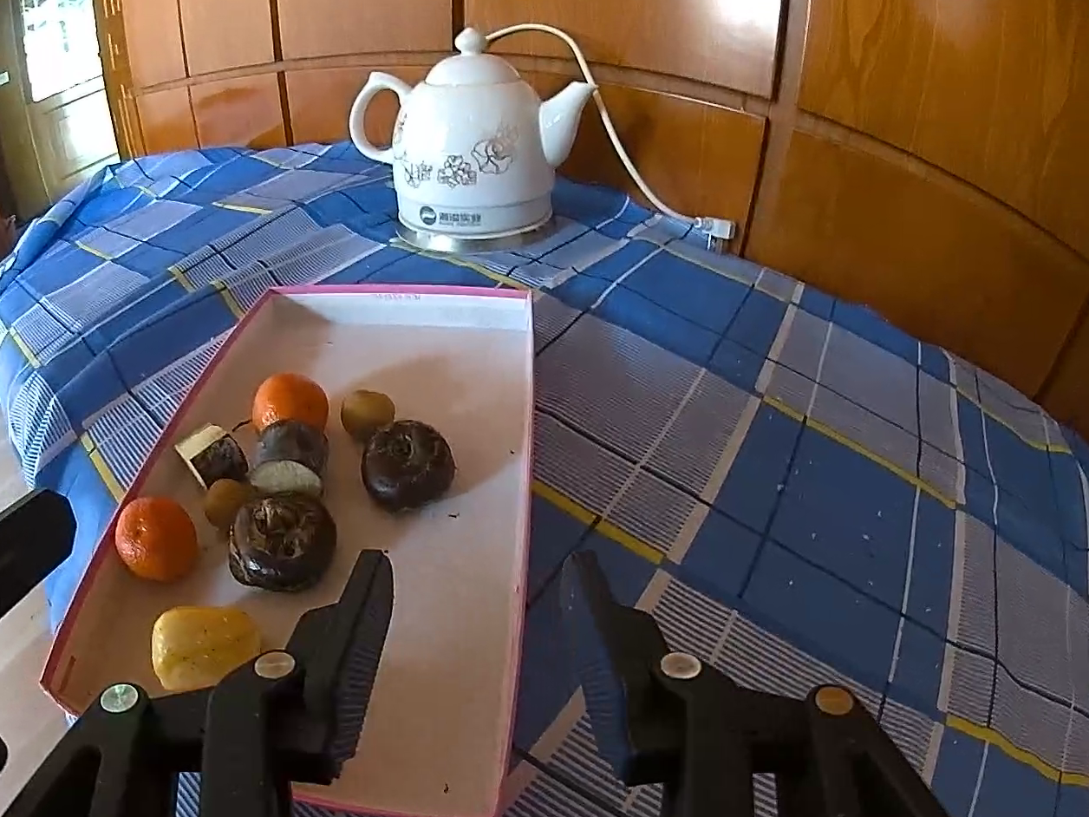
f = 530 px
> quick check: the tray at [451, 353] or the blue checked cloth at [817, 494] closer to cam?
the blue checked cloth
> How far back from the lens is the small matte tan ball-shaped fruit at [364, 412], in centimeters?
26.9 cm
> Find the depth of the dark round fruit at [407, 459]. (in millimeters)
240 mm
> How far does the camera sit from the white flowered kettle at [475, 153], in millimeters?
395 mm
